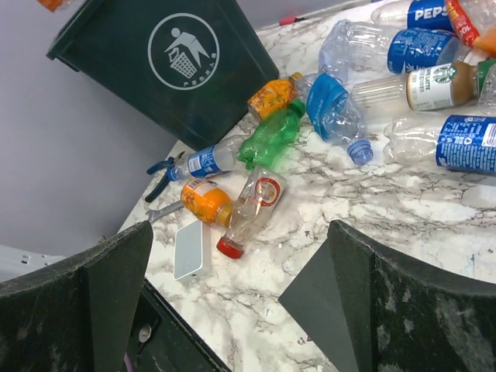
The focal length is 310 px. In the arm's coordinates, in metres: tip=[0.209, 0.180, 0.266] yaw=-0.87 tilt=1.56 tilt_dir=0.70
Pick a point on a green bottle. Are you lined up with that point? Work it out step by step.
Green bottle: pixel (276, 132)
Where the gripper would land if it went straight down: (390, 334)
Error right in the image ≈ -0.079 m
Error up in the image ≈ 0.318 m
Image right, in the arm's axes = (cos(yaw), sin(yaw)) = (cos(-0.87), sin(-0.87)) = (0.645, -0.764)
Image up, in the arm's axes = (-sin(yaw), cos(yaw)) = (0.764, 0.645)
Move = error right × image right + error up × image up = -0.079 × (0.645, -0.764) + 0.318 × (0.764, 0.645) = (0.192, 0.265) m
New position = tip + move = (0.209, 0.180) + (0.192, 0.265) = (0.401, 0.445) m
Length of the move = √(0.192² + 0.265²) = 0.327 m
Lined up (within 0.02 m)? 0.327 ≥ 0.02, so no
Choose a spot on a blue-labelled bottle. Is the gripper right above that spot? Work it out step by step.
Blue-labelled bottle: pixel (335, 115)
Where the gripper would land if it went straight down: (390, 334)
Error right in the image ≈ 0.020 m (measured parallel to the ground, though from here the point appears left of the landing spot)
Error up in the image ≈ 0.288 m
Image right, in the arm's axes = (cos(yaw), sin(yaw)) = (cos(-0.87), sin(-0.87)) = (0.645, -0.764)
Image up, in the arm's axes = (-sin(yaw), cos(yaw)) = (0.764, 0.645)
Move = error right × image right + error up × image up = 0.020 × (0.645, -0.764) + 0.288 × (0.764, 0.645) = (0.233, 0.170) m
New position = tip + move = (0.209, 0.180) + (0.233, 0.170) = (0.442, 0.350) m
Length of the move = √(0.233² + 0.170²) = 0.288 m
Lined up (within 0.02 m)? 0.288 ≥ 0.02, so no
